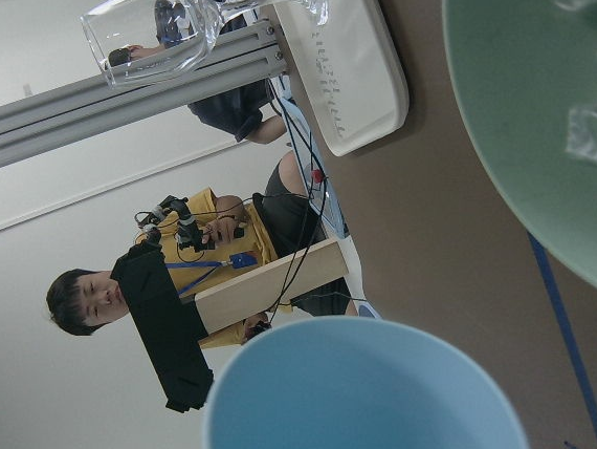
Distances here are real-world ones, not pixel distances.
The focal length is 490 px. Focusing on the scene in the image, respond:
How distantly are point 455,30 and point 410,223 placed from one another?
27.9 cm

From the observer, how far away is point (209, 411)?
6.67 inches

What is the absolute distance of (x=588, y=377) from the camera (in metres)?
0.271

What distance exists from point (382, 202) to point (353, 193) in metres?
0.087

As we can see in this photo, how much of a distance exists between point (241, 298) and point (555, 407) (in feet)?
3.185

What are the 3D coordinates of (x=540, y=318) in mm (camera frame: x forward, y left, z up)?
(293, -147, -57)

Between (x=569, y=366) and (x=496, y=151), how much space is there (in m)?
0.174

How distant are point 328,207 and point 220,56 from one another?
52.4cm

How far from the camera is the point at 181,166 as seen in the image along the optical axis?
2.453 metres

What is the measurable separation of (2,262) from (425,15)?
255.1 centimetres

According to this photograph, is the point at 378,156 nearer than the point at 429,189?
No

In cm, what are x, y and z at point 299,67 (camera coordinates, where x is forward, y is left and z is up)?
(53.5, -0.1, 17.3)

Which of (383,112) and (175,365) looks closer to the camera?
(383,112)

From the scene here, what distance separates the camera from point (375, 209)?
516mm

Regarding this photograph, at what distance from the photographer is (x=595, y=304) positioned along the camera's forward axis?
0.792ft

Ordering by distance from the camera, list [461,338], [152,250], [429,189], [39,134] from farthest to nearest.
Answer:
1. [152,250]
2. [39,134]
3. [461,338]
4. [429,189]

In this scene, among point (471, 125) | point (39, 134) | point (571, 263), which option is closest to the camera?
point (571, 263)

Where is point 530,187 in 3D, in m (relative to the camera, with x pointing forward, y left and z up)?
(0.175, -0.084, 0.014)

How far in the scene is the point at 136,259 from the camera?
3.875ft

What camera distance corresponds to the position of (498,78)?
0.175m

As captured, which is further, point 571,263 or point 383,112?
point 383,112

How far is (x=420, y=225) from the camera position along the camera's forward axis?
0.414 meters

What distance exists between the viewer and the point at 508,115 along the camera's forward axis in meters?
0.178
